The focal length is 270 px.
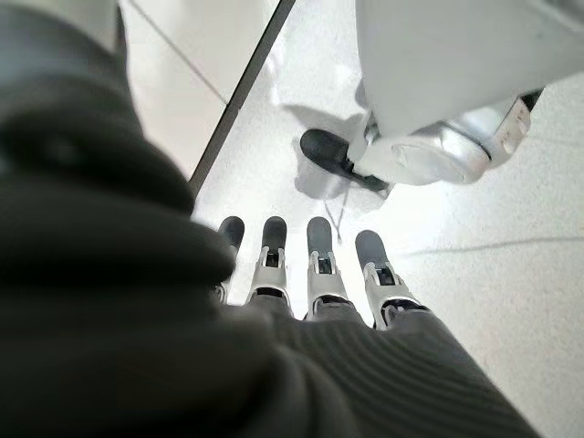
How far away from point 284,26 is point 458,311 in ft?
1.977

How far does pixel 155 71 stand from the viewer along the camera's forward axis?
12.64 inches

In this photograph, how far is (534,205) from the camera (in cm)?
43.4

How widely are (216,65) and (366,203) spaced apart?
0.341 m

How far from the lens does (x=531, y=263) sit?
0.430m

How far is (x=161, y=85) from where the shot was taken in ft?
1.108

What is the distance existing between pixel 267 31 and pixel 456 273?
0.540 meters

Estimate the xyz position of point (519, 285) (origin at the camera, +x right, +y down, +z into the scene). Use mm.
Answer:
(402, 103, 432)

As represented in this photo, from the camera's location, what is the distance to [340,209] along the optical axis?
50.8 centimetres

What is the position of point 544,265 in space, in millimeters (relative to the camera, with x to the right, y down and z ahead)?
(438, 71, 426)

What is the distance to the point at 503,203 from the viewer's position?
1.458 feet

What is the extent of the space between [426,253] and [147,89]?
1.615 feet

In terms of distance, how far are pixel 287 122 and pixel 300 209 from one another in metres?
0.170

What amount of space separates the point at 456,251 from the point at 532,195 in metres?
0.145

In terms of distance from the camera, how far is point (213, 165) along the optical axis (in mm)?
547

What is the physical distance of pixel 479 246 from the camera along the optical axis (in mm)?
450

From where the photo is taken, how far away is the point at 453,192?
463mm

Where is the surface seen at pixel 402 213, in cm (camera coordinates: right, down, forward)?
(23.6, -1.3, 48.2)
